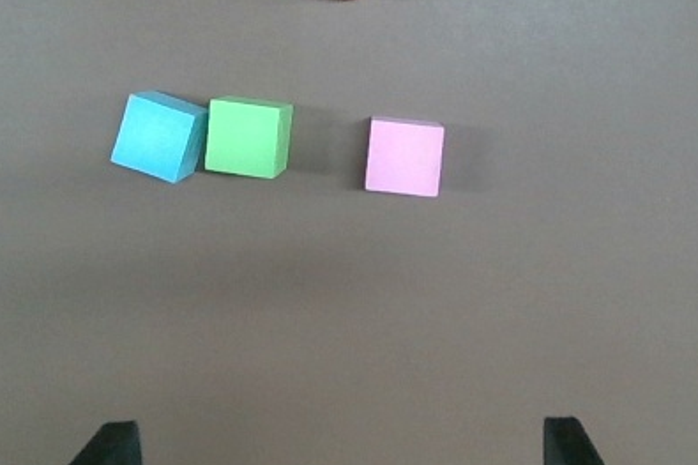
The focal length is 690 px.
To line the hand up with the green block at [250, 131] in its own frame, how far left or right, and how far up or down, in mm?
left by 102 mm, then up by 52 mm

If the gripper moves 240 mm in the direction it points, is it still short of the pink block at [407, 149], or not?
yes

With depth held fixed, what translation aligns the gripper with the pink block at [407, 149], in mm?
right by 30 mm, then up by 37 mm

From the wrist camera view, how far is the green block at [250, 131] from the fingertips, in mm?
approx. 435 mm

